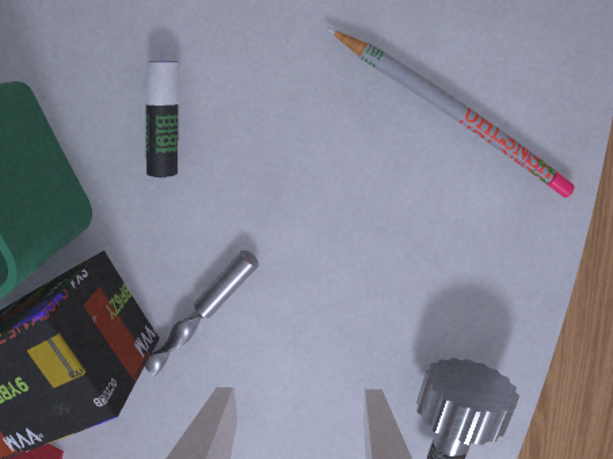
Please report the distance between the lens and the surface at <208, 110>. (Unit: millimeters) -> 236 mm, roughly.
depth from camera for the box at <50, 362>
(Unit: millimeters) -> I'd estimate 198 mm.
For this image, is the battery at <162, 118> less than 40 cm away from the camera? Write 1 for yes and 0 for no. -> 1
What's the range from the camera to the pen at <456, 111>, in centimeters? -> It's 22.4 cm away.
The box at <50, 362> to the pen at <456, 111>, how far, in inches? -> Just about 7.8 in.
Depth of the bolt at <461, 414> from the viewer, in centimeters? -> The camera is 22.7 cm from the bolt at <461, 414>.
